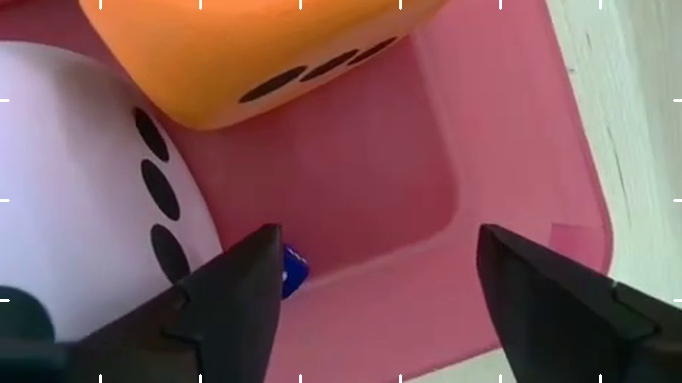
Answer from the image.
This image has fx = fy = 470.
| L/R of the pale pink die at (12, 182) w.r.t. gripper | Left |
